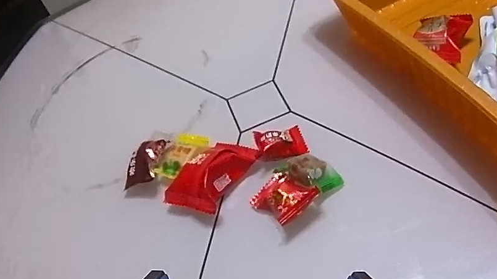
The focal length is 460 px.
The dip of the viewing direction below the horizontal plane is 47 degrees.
